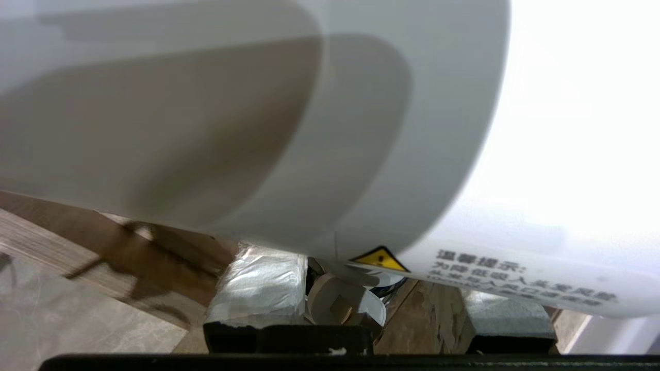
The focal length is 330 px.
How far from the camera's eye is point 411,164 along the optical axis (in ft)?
0.168

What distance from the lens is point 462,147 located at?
0.163ft

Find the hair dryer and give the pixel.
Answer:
[330,118]

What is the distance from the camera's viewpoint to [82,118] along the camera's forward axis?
0.177 feet

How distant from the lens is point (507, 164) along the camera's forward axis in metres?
0.048

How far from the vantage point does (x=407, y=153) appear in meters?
0.051

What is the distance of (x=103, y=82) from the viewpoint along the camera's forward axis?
2.06 inches

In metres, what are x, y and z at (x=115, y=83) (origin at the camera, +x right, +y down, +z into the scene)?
(-0.035, -0.017, 0.052)

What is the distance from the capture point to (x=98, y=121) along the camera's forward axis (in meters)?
0.054

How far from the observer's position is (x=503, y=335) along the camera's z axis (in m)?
0.073

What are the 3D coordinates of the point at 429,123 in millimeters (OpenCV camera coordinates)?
(14, -9, 48)
